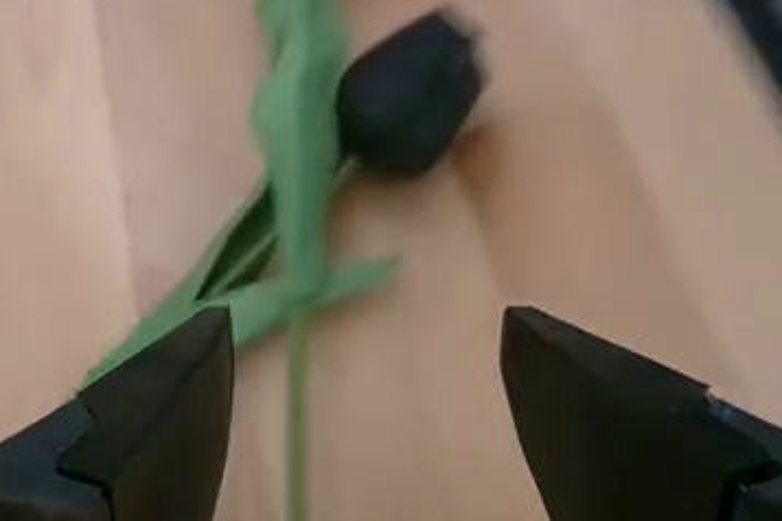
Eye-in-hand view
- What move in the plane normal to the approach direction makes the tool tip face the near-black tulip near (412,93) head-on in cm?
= right by 2 / up by 3
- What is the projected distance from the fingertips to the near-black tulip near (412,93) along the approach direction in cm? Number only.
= 8
